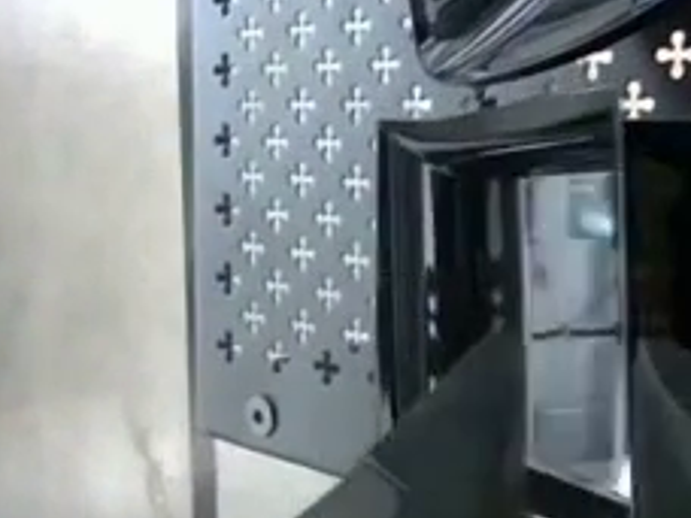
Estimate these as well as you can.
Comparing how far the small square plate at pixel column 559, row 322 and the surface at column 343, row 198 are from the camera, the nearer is the small square plate at pixel column 559, row 322.
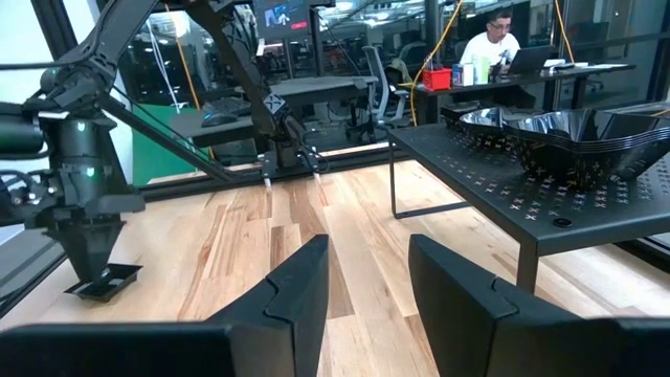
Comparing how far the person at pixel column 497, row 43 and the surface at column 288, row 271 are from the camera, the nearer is the surface at column 288, row 271.
